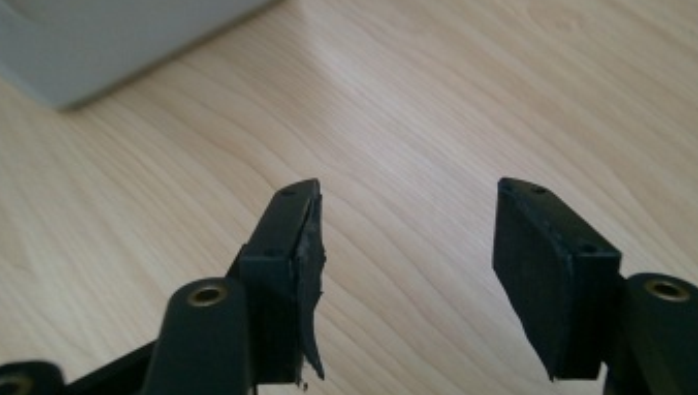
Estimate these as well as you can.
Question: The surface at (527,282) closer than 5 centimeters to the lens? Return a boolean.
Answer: False

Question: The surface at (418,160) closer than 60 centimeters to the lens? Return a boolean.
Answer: True

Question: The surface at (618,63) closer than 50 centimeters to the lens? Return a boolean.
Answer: True

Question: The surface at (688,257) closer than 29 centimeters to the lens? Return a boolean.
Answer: True

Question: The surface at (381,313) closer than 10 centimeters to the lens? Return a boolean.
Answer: False

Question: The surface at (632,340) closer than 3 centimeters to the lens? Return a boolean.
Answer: False

